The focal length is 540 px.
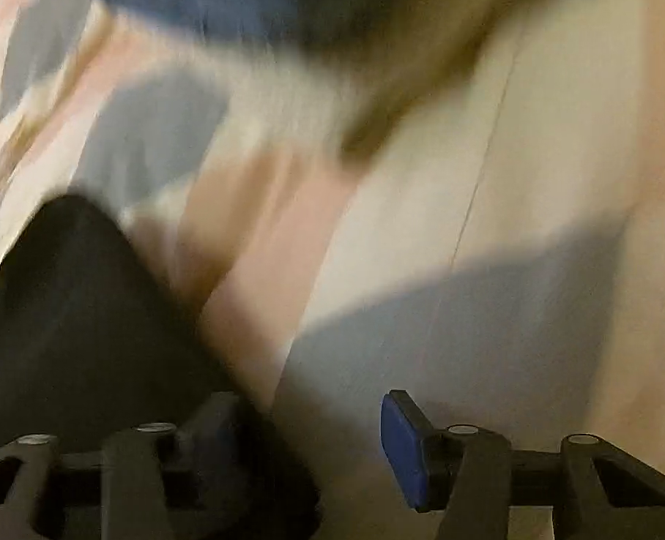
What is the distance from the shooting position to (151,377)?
195 millimetres

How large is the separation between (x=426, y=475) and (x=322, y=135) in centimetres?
18.0

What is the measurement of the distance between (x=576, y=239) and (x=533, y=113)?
0.208 ft

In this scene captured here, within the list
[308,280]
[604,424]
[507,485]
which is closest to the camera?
[507,485]

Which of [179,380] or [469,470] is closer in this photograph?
[469,470]

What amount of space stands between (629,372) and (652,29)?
15.5cm

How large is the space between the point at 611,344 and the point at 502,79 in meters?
0.129

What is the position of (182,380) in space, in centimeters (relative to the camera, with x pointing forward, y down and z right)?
(19.2, 4.0, -5.4)

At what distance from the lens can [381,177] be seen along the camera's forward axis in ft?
0.778

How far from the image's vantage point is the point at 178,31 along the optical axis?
0.312 metres

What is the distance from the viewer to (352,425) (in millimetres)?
189

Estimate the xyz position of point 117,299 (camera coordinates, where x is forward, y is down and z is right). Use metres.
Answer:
(0.234, 0.013, -0.097)

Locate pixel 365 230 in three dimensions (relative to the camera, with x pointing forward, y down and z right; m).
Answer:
(0.227, -0.016, 0.014)

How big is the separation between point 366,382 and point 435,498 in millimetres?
100

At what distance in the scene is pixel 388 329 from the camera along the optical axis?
197mm

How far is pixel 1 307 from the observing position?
0.248 metres

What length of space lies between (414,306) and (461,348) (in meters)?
0.024

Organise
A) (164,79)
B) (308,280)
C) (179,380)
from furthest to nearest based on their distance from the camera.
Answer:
(164,79), (308,280), (179,380)

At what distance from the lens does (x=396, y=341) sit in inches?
7.63

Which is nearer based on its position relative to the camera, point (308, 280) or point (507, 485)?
point (507, 485)

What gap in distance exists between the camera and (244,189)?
0.294 meters

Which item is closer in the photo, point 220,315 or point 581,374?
point 581,374

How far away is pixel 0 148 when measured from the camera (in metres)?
0.478
